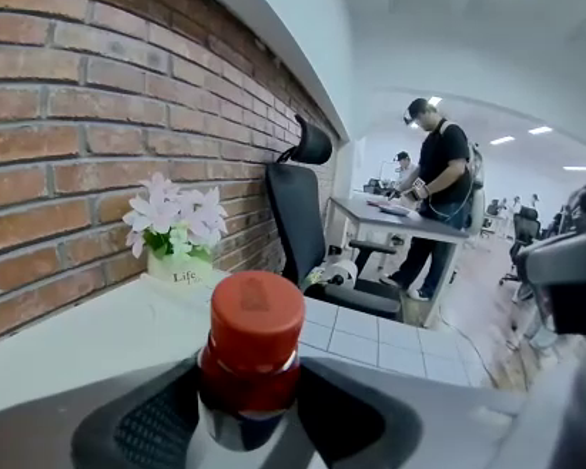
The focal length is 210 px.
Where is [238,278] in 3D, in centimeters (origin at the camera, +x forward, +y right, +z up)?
(7.0, -1.8, -1.5)

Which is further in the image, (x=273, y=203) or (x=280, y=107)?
(x=280, y=107)

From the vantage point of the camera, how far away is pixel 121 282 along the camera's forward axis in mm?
328

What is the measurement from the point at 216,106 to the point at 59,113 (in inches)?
15.59

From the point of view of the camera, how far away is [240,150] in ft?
2.173

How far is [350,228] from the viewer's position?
282.4cm

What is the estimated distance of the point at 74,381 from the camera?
84 millimetres

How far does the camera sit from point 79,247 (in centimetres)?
24.2

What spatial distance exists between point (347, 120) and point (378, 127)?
7.690ft

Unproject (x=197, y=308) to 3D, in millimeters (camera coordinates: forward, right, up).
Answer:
(203, -99, -79)

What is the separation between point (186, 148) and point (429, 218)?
1.920 m

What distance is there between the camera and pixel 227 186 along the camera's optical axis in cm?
62.9

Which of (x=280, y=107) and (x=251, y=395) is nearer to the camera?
(x=251, y=395)

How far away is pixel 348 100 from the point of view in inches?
77.65

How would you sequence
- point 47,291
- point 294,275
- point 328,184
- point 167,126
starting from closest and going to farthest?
point 47,291 < point 167,126 < point 294,275 < point 328,184

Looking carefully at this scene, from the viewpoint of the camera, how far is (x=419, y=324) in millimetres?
1613

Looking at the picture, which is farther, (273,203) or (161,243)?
(273,203)

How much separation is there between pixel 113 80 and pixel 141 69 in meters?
0.071

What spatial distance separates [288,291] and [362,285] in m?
1.130

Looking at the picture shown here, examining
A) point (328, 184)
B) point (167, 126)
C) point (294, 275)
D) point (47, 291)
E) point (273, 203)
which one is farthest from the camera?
point (328, 184)

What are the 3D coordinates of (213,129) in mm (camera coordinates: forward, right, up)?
(525, -201, 289)

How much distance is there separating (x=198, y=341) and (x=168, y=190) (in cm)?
27.5

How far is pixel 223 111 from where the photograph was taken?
1.802 ft
